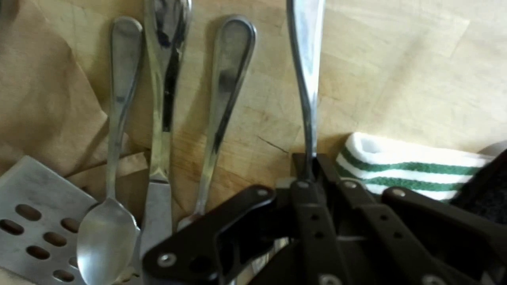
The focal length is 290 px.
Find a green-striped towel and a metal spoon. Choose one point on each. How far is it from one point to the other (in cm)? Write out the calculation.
Green-striped towel: at (388, 162), depth ≈ 17.9 cm
Metal spoon: at (108, 232), depth ≈ 19.3 cm
Offset in the image plane ≈ 18.5 cm
Depth offset = 19.3 - 17.9 = 1.4 cm
Distance = √(offset in the image plane² + depth offset²) = √(18.5² + 1.4²) = 18.6 cm
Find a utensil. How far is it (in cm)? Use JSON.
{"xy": [235, 40], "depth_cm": 16.8}
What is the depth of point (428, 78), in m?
0.18
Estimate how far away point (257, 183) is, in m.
0.20
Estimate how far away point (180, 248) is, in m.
0.09
